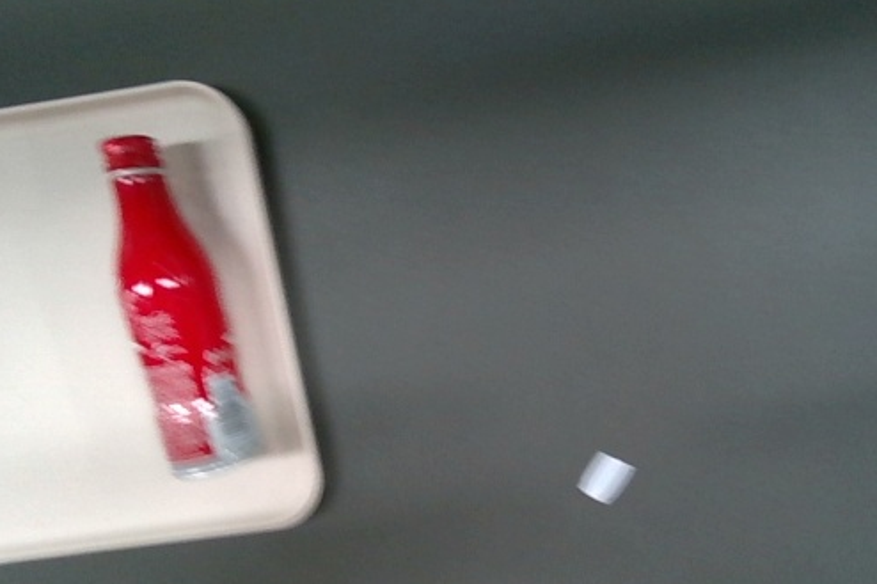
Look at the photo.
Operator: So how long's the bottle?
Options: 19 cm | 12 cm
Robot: 19 cm
